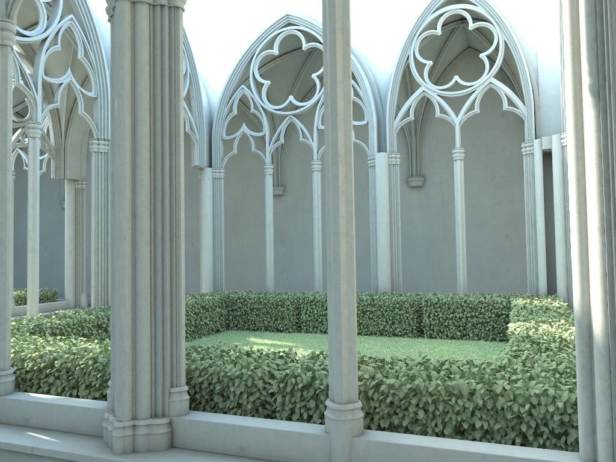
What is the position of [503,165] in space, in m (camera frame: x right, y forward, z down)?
(5.58, 15.26, -1.88)

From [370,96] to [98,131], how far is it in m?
5.96

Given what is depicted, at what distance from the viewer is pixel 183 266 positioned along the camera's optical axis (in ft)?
13.9

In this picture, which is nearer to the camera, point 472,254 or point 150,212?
point 150,212

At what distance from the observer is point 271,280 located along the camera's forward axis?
13.2 metres

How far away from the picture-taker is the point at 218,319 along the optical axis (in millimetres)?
12020

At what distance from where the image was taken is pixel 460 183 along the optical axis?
38.0 ft

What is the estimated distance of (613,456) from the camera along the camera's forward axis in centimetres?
296

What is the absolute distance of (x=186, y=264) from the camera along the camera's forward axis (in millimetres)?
19070

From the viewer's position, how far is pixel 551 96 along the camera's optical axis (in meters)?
11.1

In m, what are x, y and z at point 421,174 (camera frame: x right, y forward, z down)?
(3.42, 16.10, -1.72)

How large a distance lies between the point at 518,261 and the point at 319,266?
6.10m

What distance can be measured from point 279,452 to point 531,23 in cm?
1162

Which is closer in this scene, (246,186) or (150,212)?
(150,212)

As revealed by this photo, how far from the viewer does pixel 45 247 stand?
21580 millimetres

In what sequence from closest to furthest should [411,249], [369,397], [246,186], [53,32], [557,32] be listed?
[369,397], [53,32], [557,32], [411,249], [246,186]

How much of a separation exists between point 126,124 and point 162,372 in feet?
6.34

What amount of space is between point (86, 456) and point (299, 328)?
7989mm

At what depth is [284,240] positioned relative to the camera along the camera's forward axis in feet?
58.1

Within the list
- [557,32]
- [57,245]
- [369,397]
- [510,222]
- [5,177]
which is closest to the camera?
[369,397]

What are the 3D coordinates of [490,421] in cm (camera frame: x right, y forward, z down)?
(125, 366, 131)

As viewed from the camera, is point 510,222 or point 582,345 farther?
point 510,222

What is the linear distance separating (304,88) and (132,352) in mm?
14236
